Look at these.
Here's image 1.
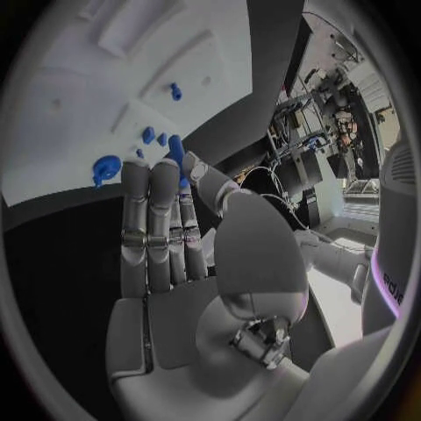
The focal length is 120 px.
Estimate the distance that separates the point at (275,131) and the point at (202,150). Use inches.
Roughly 43.2in.
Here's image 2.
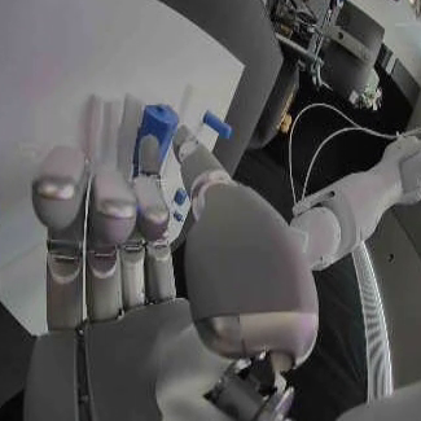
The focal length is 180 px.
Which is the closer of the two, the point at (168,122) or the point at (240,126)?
Going with the point at (168,122).
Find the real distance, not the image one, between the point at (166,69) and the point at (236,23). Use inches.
It comes to 5.7in.
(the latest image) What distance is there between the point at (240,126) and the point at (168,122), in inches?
About 14.9in, straight-line.
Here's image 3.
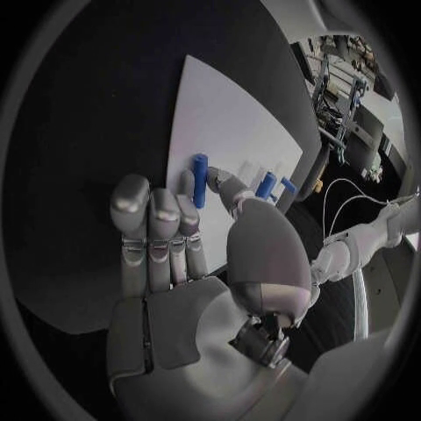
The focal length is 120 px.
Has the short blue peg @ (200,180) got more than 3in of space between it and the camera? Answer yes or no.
yes
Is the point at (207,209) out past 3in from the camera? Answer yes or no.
yes
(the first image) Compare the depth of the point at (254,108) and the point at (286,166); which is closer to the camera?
Closer: the point at (254,108)
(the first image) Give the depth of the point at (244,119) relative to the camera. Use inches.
It's 12.4in away.
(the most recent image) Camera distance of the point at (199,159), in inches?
4.4in or so.
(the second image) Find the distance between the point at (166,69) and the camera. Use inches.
It's about 5.4in away.
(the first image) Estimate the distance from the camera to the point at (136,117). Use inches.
Estimated at 5.5in.
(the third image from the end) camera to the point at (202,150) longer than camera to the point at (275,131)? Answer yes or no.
no
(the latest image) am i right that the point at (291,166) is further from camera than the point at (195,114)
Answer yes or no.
yes
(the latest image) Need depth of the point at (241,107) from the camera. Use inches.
4.3in, roughly.
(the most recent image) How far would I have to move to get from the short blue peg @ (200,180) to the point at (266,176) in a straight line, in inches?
The distance is about 4.7in.
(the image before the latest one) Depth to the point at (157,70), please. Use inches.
It's 5.1in away.
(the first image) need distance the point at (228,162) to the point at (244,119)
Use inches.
Looks like 39.9in.
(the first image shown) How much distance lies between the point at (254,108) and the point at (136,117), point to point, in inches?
roughly 11.7in
